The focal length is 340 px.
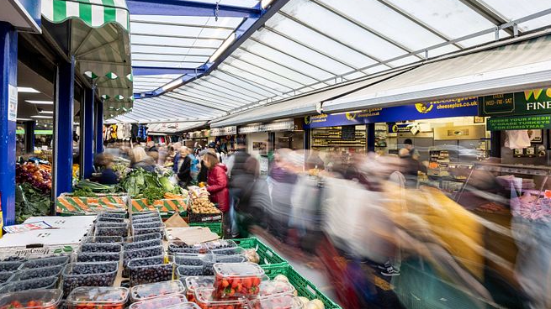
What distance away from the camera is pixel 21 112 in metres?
11.9

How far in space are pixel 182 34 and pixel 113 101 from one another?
3545 millimetres

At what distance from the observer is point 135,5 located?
606 cm

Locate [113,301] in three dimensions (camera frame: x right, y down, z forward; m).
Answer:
(-0.72, 0.66, 1.53)

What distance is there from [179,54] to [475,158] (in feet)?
28.7

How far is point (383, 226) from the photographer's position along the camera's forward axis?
3959 mm

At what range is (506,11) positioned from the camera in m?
4.65

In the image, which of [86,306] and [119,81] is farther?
[119,81]

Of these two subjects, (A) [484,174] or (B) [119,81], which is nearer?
(A) [484,174]

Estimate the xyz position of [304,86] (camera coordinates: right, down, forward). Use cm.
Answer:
(88, -208, 1050)

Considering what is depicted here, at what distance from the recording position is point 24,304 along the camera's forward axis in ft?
4.76

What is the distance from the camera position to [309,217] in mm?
4660

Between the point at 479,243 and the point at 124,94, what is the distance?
7720 millimetres

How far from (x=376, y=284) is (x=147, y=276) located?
372 centimetres

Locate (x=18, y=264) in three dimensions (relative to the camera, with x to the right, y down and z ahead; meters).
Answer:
(-1.48, 0.63, 2.00)

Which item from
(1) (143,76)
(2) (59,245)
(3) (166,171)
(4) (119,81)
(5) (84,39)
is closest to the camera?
(2) (59,245)

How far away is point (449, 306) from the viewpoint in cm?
382

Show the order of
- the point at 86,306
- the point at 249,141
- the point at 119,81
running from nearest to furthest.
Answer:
the point at 86,306 < the point at 119,81 < the point at 249,141

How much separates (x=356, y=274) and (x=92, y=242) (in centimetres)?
318

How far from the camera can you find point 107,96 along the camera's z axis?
358 inches

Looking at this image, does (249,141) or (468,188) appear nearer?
(468,188)

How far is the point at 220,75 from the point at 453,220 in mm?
9473

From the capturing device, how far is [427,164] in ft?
33.8
